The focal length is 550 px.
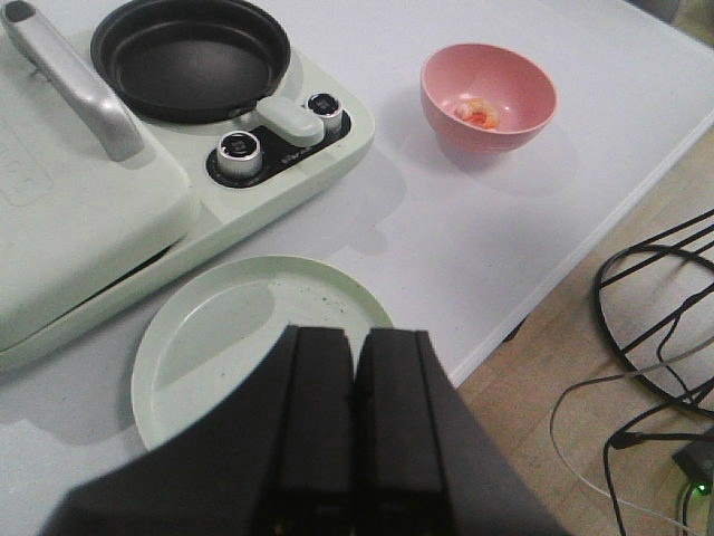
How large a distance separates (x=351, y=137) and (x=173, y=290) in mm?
191

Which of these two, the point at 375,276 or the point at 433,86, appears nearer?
the point at 375,276

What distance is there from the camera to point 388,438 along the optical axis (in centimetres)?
7.9

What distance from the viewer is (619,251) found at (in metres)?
1.51

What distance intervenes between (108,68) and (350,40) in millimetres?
286

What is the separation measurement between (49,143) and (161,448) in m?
0.34

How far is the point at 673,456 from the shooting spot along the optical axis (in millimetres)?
1204

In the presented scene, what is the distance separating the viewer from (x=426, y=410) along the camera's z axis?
0.09 meters

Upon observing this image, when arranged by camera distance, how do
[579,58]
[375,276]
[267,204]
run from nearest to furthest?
[267,204]
[375,276]
[579,58]

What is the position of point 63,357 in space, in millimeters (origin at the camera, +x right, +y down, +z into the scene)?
(-206, 80, 385)

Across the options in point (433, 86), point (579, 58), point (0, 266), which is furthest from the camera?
point (579, 58)

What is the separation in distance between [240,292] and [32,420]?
0.518ft

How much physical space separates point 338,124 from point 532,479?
0.97 meters

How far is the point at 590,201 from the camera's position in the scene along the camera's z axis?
1.769 ft

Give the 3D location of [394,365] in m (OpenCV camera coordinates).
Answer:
(0.007, 0.022, 0.100)

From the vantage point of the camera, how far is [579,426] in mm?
1213

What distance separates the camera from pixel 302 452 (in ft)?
0.25

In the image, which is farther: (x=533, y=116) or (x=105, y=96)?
(x=533, y=116)

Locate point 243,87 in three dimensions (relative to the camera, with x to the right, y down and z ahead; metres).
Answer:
(-0.102, -0.138, 0.488)

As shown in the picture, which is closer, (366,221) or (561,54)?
(366,221)

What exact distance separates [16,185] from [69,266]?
0.217ft

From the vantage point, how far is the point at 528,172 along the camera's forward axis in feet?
1.81

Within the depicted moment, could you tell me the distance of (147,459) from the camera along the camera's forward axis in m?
0.07
